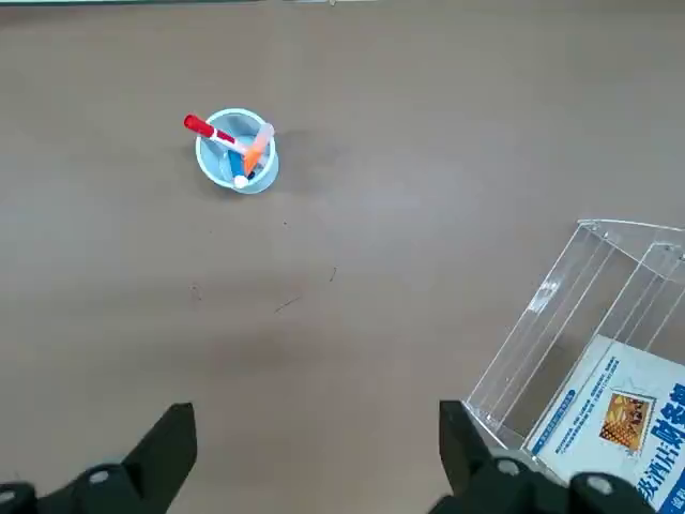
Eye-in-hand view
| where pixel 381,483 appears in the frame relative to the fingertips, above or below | below |
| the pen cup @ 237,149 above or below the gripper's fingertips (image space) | above |
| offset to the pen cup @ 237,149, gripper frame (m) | left: 0.121, up: 0.145, forward: 0.358 |
